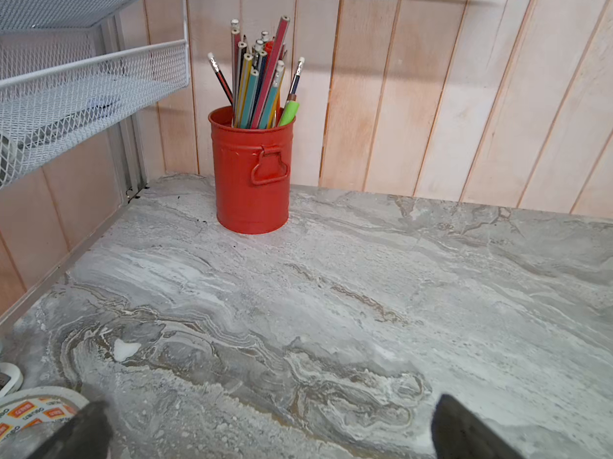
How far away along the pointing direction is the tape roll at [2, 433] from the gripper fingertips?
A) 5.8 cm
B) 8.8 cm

A

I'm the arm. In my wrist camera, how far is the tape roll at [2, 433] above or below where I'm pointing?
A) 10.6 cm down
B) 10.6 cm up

A

